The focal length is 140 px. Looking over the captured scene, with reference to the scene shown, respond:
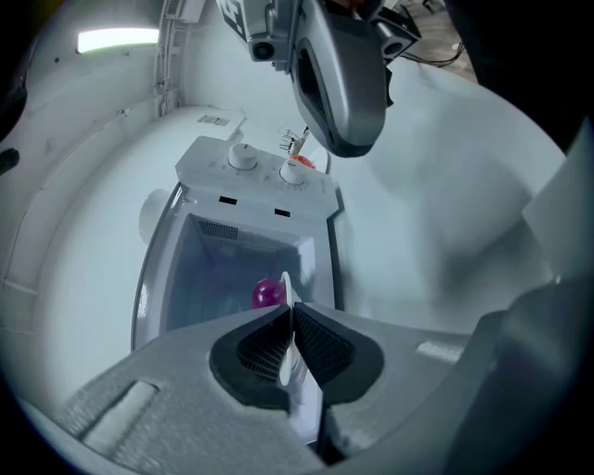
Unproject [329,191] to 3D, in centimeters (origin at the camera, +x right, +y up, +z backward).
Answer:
(6.1, 7.5, -23.0)

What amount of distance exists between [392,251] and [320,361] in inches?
5.28

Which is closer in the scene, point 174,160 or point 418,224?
point 418,224

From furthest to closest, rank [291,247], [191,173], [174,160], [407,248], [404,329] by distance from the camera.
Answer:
[174,160], [291,247], [191,173], [407,248], [404,329]

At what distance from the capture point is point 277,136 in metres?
2.66

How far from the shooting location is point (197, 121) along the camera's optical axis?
1.86 meters

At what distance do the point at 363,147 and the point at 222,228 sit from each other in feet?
0.62

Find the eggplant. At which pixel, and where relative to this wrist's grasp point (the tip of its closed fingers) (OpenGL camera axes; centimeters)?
(268, 293), offset (-3.6, -1.1, -3.5)

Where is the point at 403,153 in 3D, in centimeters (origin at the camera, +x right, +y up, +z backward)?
(13.9, 10.4, -13.7)

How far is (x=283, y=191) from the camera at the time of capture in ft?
0.63

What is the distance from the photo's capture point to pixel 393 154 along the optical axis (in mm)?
150

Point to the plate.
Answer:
(286, 282)

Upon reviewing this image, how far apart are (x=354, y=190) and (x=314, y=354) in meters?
0.23

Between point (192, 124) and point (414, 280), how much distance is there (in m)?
3.23

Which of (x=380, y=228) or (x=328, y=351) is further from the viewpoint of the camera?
(x=380, y=228)

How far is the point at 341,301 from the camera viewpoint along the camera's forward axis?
0.643 ft

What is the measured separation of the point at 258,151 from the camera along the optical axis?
19.8 centimetres

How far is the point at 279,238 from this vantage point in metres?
0.22

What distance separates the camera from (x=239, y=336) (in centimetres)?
5.6
